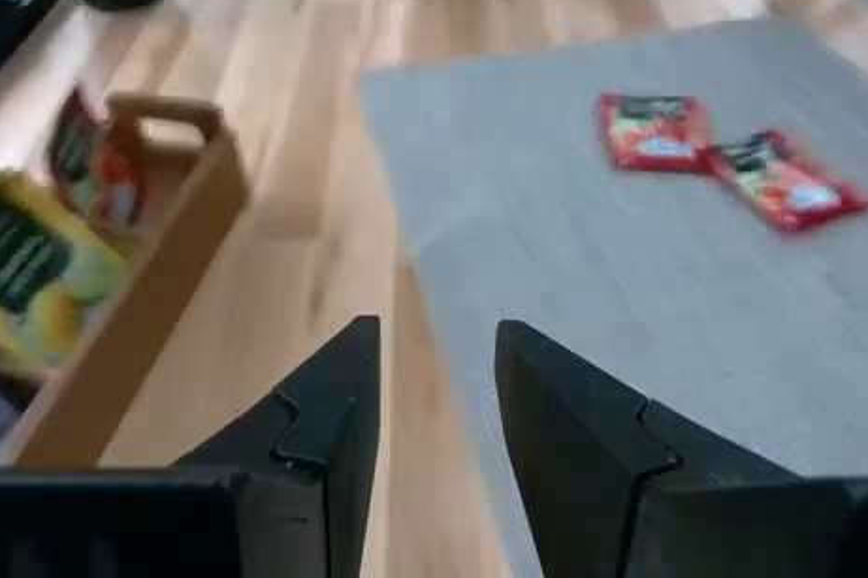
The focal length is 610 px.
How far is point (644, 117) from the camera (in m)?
0.41
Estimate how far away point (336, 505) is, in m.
0.06
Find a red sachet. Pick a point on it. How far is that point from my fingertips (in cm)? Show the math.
Where the fingertips would meet: at (451, 352), depth: about 11.0 cm
Red sachet: at (656, 127), depth: about 39.9 cm
Forward = object depth - fingertip depth = 39.9 - 11.0 = 28.9 cm
Right of the fingertips: about 16.1 cm
Down from the fingertips: about -9.7 cm
Distance = sqrt(forward^2 + right^2 + down^2) = sqrt(28.9^2 + 16.1^2 + (-9.7)^2) = 34.5 cm
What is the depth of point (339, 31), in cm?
51.1
